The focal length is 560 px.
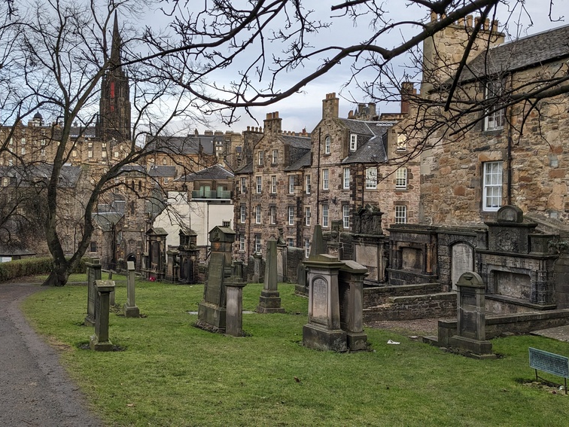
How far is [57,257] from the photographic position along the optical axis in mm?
24788

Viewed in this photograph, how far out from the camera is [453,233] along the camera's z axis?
1848 cm

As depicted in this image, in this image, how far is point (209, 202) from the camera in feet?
184

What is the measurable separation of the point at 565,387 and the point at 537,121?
39.2ft

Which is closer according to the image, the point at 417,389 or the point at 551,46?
the point at 417,389

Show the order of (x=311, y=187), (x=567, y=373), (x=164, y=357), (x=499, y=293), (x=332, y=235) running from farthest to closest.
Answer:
(x=311, y=187) → (x=332, y=235) → (x=499, y=293) → (x=164, y=357) → (x=567, y=373)

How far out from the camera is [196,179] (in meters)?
59.8

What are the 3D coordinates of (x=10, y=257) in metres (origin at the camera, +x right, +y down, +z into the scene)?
(-22.84, 3.65, 46.94)

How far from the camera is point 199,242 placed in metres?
53.2

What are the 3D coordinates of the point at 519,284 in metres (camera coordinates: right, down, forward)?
(6.53, 1.96, 15.49)

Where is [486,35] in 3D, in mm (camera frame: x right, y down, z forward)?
(8373, -7358, 23146)

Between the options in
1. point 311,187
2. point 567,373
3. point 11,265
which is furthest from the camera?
point 311,187

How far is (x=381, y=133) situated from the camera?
4276 cm

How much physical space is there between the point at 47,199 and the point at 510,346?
20349 mm

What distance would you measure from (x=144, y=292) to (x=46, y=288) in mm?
5251

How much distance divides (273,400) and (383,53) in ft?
15.2

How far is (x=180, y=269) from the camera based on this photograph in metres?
26.8

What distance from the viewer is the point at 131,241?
53.9m

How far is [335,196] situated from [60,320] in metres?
29.7

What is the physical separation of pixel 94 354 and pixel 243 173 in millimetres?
41769

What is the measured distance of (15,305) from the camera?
54.2ft

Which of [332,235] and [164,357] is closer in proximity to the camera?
[164,357]

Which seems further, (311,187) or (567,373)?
(311,187)
